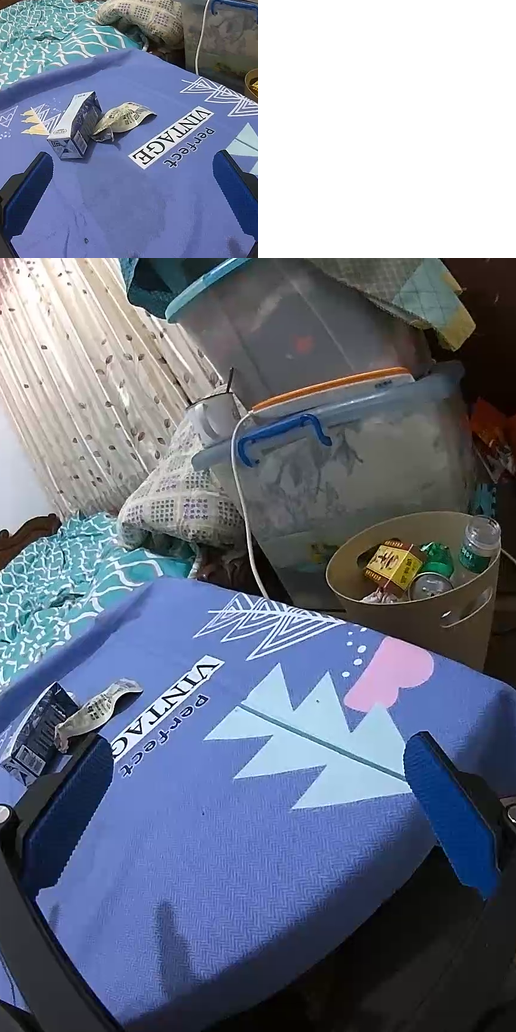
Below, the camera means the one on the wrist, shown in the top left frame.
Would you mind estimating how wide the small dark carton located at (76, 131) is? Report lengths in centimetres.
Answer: 5.6 centimetres
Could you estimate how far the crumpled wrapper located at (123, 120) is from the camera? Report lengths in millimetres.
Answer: 336 millimetres
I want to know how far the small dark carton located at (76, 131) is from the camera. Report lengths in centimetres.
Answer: 27.8 centimetres
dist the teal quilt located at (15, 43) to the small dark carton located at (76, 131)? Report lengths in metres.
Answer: 1.062 metres
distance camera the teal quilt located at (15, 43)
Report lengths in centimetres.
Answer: 103.4 centimetres
